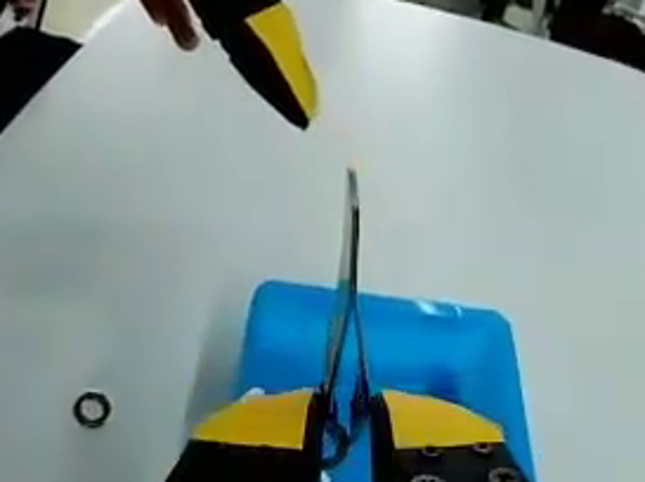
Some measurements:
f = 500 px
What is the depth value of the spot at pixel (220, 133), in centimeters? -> Approximately 37.7cm
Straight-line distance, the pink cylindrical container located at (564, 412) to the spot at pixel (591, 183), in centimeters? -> Not in the image
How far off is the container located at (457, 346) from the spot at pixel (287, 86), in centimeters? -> Approximately 15.3cm
